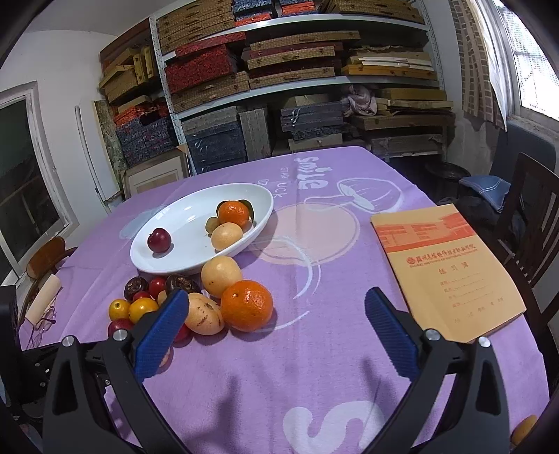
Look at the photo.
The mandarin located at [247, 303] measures 2 in across.
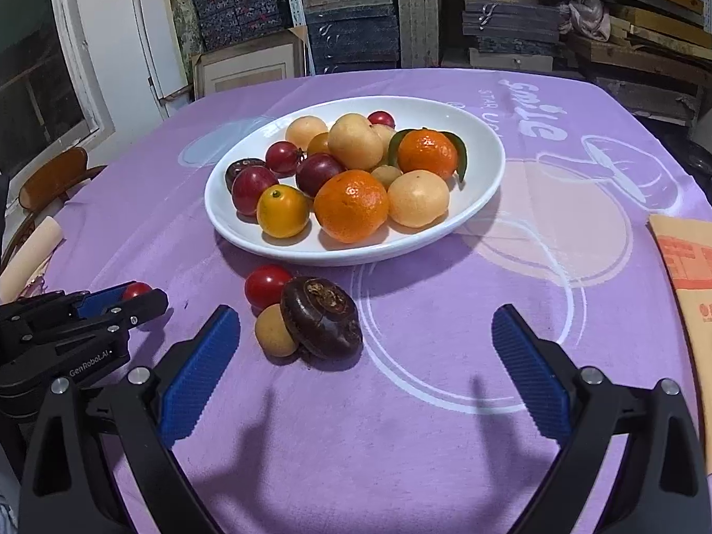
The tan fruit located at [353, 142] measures 2 in across.
